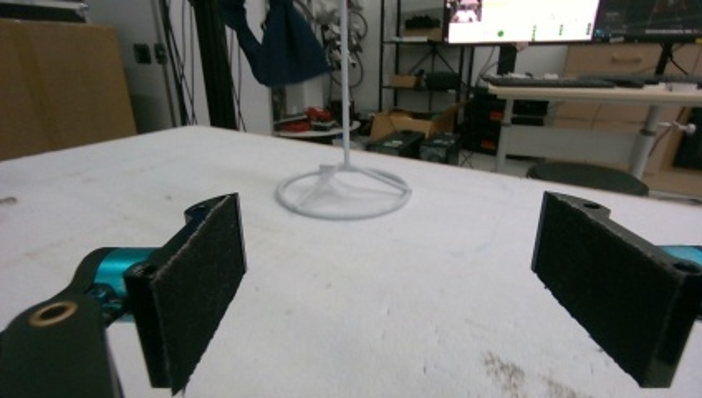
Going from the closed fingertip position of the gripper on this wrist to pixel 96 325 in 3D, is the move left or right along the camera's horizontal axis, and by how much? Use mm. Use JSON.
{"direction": "left", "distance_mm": 47}

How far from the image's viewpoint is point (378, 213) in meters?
0.32

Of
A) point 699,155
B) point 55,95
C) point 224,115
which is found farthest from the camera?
point 699,155

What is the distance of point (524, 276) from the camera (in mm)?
236

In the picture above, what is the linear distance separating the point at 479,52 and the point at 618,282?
10.395 feet

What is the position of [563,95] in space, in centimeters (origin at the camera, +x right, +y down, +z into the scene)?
(74.6, -36.1, 125.3)

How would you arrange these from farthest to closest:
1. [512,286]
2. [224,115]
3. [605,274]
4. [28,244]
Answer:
[224,115]
[28,244]
[512,286]
[605,274]

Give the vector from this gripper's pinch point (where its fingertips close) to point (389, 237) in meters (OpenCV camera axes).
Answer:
(0.022, 0.024, 0.171)

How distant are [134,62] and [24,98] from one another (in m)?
0.72

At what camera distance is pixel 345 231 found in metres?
0.29

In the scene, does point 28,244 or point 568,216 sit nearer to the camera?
point 568,216

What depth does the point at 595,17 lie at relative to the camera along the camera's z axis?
1402 millimetres

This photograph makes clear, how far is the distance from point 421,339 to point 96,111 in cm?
209.5

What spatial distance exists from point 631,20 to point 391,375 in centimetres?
177.3

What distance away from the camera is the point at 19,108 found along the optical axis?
60.14 inches

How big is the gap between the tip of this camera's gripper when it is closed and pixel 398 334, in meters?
0.10

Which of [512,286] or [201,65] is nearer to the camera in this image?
[512,286]

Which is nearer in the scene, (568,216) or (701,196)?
(568,216)

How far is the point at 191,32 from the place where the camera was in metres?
1.50

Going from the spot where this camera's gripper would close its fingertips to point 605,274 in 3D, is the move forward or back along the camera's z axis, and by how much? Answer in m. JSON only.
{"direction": "back", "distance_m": 0.037}

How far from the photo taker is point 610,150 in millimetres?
1631

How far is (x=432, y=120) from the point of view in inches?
99.60

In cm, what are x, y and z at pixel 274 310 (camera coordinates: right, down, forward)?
(-4.4, 6.4, 20.6)

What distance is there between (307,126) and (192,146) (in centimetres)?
247.5

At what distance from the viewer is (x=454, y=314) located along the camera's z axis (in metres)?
0.20

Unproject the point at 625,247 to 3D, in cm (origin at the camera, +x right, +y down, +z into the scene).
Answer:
(5.4, 1.0, 7.0)

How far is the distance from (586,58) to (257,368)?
2.37m
